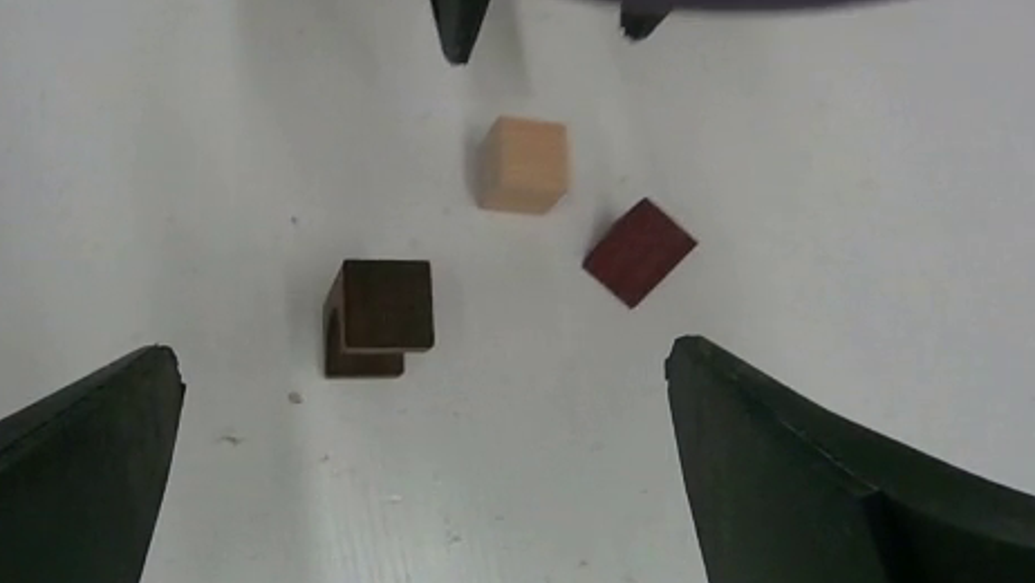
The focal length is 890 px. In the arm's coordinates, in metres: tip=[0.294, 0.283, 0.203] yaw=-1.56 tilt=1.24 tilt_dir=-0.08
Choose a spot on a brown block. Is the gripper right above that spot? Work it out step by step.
Brown block: pixel (377, 319)
Where the gripper would land: (303, 476)
Error right in the picture ≈ 0.015 m
Error up in the picture ≈ 0.044 m
Picture right, in the arm's axes = (cos(yaw), sin(yaw)) = (cos(-1.56), sin(-1.56)) = (0.011, -1.000)
Picture up, in the arm's axes = (-sin(yaw), cos(yaw)) = (1.000, 0.011)
Move = error right · picture right + error up · picture up = 0.015 · (0.011, -1.000) + 0.044 · (1.000, 0.011) = (0.044, -0.015) m
Goal = tip + move = (0.294, 0.283) + (0.044, -0.015) = (0.338, 0.268) m
Length of the move = √(0.044² + (-0.015)²) = 0.046 m
Lined up (within 0.02 m)? 0.046 ≥ 0.02, so no
